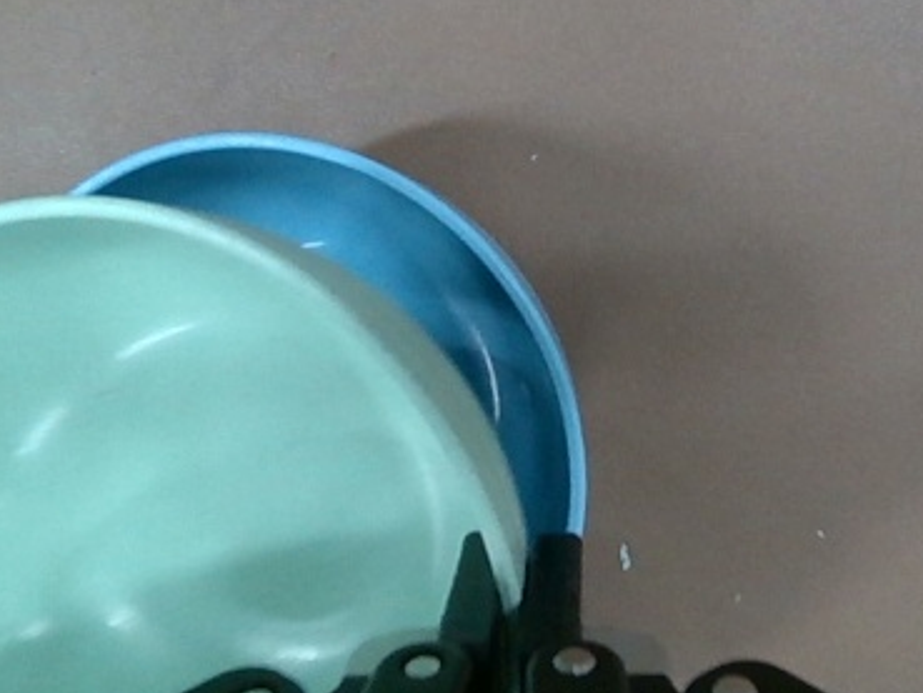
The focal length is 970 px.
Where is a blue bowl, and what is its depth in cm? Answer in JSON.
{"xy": [316, 193], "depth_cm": 21.5}
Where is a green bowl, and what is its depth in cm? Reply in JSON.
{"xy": [116, 454], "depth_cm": 19.2}
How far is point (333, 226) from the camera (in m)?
0.221
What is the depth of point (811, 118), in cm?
21.4
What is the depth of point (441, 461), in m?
0.188
